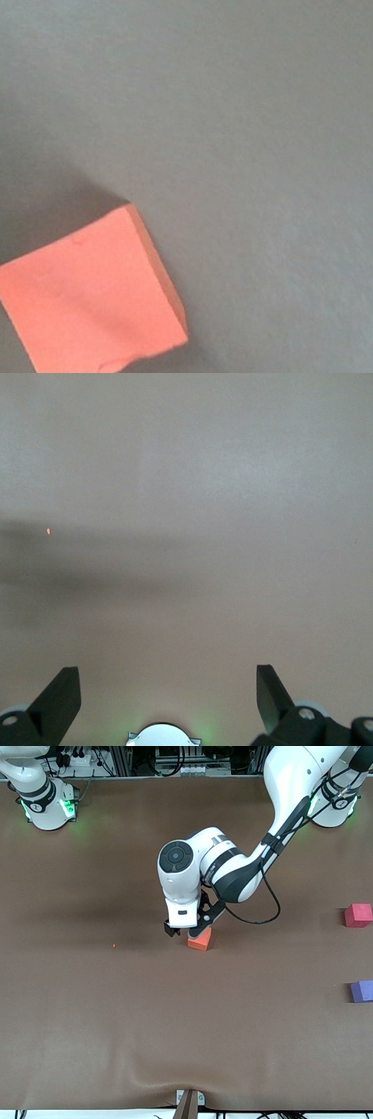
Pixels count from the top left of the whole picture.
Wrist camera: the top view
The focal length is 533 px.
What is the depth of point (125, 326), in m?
0.204
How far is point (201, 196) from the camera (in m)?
0.257
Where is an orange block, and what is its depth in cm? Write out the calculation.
Pixel: (88, 318)
Edge pixels: (59, 238), (124, 367)
Apparent span = √((124 − 59)² + (367 − 238)²) = 144 px
Real span ≈ 5.5 cm
Distance from the camera = focal length × real span ÷ apparent span = 533 × 5.5 ÷ 144 = 20.4 cm
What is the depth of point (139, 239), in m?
0.201
